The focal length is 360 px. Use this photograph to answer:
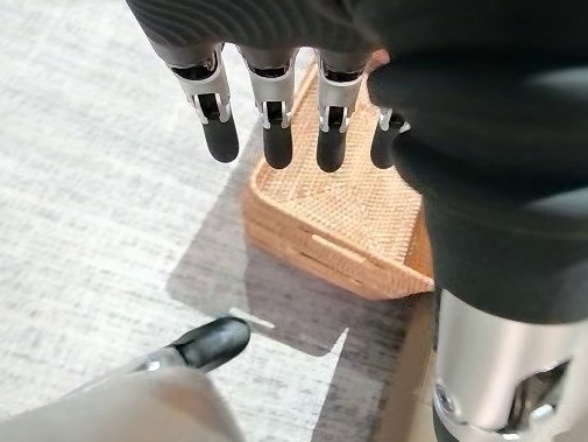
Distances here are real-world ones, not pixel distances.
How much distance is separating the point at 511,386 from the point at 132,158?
2.143 feet

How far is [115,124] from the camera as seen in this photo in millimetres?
633

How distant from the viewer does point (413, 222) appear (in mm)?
559

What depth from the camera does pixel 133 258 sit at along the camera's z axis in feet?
1.906

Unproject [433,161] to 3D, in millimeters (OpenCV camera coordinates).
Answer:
(24, -10, 62)

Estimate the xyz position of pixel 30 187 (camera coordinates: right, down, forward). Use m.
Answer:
(-0.412, -0.052, 0.580)

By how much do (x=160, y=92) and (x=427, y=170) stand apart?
69.1 cm

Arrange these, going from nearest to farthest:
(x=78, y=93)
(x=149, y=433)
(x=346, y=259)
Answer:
(x=149, y=433)
(x=346, y=259)
(x=78, y=93)

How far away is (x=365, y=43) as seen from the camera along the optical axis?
8.1 centimetres

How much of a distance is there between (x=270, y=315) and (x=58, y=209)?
37.6cm

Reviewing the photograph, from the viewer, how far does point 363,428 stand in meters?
0.587

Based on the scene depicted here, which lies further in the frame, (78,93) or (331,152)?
(78,93)

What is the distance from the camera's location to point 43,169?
1.938 ft

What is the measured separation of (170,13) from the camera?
0.086m

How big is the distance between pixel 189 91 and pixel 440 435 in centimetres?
13.5

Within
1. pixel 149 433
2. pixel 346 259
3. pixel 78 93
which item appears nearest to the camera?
pixel 149 433

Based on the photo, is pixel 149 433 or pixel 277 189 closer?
pixel 149 433

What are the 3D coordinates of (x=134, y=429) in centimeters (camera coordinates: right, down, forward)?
(-5.8, 7.6, 13.0)

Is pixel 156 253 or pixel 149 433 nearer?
pixel 149 433

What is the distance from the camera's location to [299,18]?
0.253 feet

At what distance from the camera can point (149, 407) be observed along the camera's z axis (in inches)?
5.55

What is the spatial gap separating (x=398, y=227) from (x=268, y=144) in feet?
1.370

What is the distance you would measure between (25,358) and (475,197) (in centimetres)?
64.7
